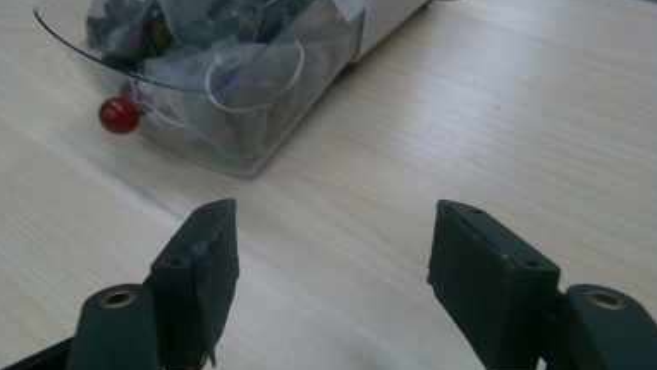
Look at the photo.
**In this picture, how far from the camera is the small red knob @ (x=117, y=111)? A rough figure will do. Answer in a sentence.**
Relative to the camera, the small red knob @ (x=117, y=111) sits at a depth of 17 centimeters.

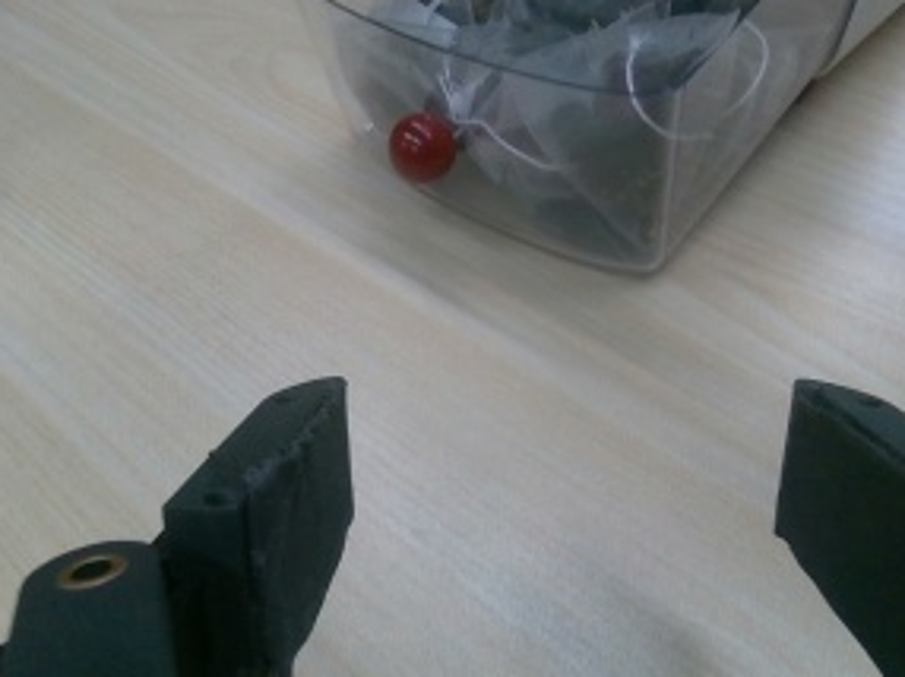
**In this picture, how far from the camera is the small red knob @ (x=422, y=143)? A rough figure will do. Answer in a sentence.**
Relative to the camera, the small red knob @ (x=422, y=143) sits at a depth of 17 centimeters.

